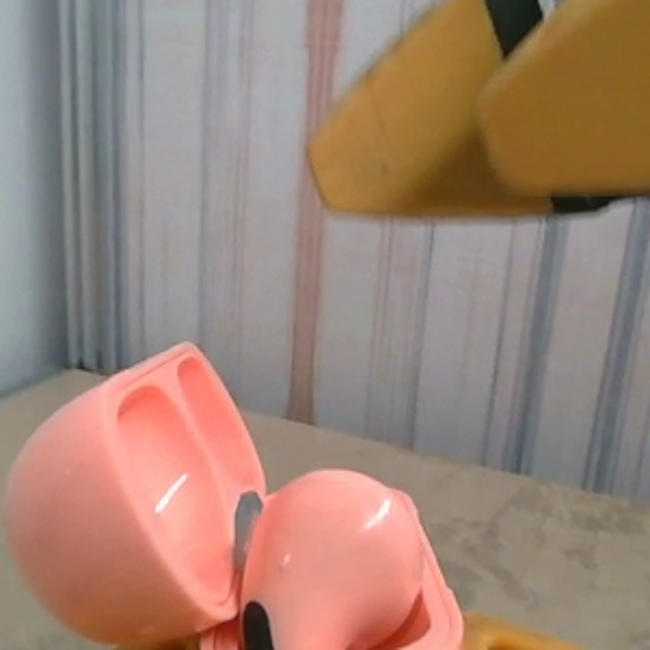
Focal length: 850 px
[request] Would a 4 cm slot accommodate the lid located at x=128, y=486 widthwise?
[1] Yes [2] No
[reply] 1
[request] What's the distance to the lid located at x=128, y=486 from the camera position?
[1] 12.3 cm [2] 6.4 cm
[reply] 2
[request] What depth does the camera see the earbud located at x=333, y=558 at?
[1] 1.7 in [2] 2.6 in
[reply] 2
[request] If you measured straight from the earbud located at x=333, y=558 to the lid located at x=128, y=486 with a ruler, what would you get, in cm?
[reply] 1.7 cm
